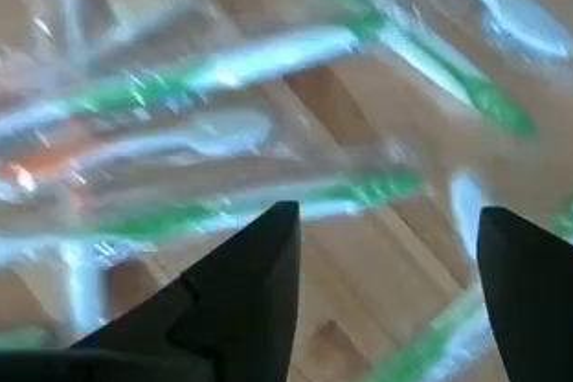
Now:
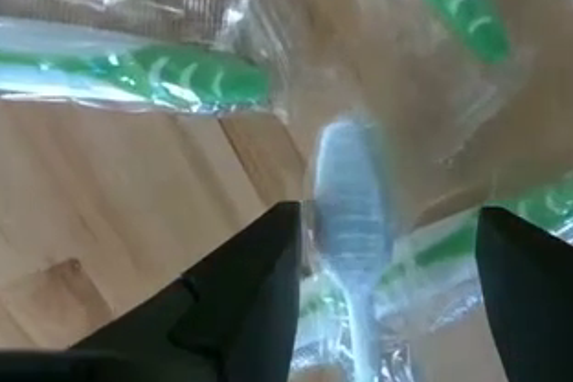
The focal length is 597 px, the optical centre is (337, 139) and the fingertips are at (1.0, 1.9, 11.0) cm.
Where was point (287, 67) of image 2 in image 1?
[424, 167]
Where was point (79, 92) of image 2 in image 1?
[322, 211]
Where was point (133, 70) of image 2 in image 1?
[347, 191]
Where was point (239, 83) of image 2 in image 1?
[403, 182]
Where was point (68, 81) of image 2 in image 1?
[316, 206]
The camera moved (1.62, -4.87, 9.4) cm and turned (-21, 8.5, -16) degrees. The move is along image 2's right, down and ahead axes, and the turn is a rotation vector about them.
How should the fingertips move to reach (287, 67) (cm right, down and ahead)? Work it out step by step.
Same point in image 1: (424, 167)
Lens distortion: small
Without the rotation = (424, 167) rotated by (21, -8.5, 16) degrees = (357, -43)
Disparity in y = -43 - 67 = -110 px
Pixels from centre = -43 - 139 = -182 px
Depth = (focal length * move down - pixels from centre * move ahead) / disparity = (597 * (-4.87) - (-182) * 9.4) / (-110) = (-2907.39 - (-1710.8)) / (-110) = -1196.59 / (-110) = 10.9 cm
Right of the camera = (x - centre x) * depth / focal length = (287 - 337) * 10.9 / 597 = -0.9 cm
Down from the camera = (y - centre y) * depth / focal length = (67 - 139) * 10.9 / 597 = -1.3 cm
From the fingertips = (right, down, depth) - fingertips = (-0.9, -1.3, 10.9) - (1.0, 1.9, 11.0) = (-1.9, -3.2, -0.1) cm
If I closed now, would that point be between the fingertips? no
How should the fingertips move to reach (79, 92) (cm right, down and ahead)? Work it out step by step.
Same point in image 1: (322, 211)
Lens distortion: small
Without the rotation = (322, 211) rotated by (21, -8.5, 16) degrees = (242, -30)
Disparity in x = 242 - 79 = 163 px
Pixels from centre = 242 - 337 = -95 px
Depth = (focal length * move right - pixels from centre * move ahead) / disparity = (597 * 1.62 - (-95) * 9.4) / 163 = (967.14 - (-893)) / 163 = 1860.14 / 163 = 11.4 cm
Right of the camera = (x - centre x) * depth / focal length = (79 - 337) * 11.4 / 597 = -4.9 cm
Down from the camera = (y - centre y) * depth / focal length = (92 - 139) * 11.4 / 597 = -0.9 cm
From the fingertips = (right, down, depth) - fingertips = (-4.9, -0.9, 11.4) - (1.0, 1.9, 11.0) = (-5.9, -2.8, 0.4) cm
If I closed now, would that point be between the fingertips? no
